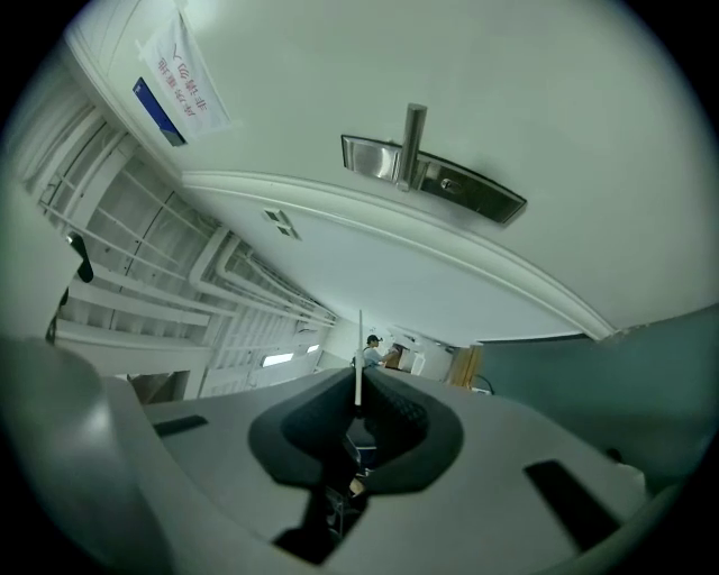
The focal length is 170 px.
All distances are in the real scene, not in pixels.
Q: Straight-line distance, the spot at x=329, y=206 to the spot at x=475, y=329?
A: Around 44.6 in
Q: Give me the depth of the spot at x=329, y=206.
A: Around 16.1 in
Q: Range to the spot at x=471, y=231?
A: Around 12.5 in
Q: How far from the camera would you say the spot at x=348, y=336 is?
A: Around 159.1 in
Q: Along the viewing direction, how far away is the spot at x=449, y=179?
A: Around 8.8 in
